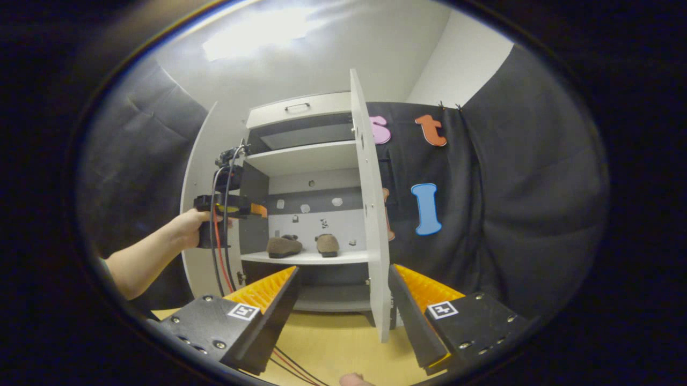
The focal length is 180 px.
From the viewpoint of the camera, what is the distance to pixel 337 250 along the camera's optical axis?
1.856ft

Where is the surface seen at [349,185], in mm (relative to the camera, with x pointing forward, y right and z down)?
(832, 23, -67)

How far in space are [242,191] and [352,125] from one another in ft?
1.917

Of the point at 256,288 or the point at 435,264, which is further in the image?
the point at 435,264

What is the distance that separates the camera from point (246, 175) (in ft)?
2.119

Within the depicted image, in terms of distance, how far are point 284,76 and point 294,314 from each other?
2.334 metres

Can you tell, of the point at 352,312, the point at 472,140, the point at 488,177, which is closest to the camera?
the point at 352,312

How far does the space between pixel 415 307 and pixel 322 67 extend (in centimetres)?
216.3

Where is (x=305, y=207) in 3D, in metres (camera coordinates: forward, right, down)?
(0.826, -0.193, 0.055)

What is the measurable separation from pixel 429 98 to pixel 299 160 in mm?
1670

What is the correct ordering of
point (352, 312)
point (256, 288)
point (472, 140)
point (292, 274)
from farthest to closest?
1. point (472, 140)
2. point (352, 312)
3. point (292, 274)
4. point (256, 288)

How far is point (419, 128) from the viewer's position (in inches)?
37.24

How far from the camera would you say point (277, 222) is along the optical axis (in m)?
0.819

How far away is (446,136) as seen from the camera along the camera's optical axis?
3.061 ft

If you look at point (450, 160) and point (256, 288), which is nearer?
point (256, 288)

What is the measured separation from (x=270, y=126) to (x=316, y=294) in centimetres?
82.8

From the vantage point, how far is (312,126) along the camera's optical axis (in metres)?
0.708

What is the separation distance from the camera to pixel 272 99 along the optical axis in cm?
175.5

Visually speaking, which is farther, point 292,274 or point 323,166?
point 323,166

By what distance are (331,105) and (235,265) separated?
0.803m

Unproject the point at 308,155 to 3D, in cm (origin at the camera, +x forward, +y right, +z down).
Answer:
(66.8, -14.5, -19.5)

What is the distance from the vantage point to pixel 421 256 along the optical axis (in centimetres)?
82.6

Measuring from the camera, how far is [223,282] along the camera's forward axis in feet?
1.229
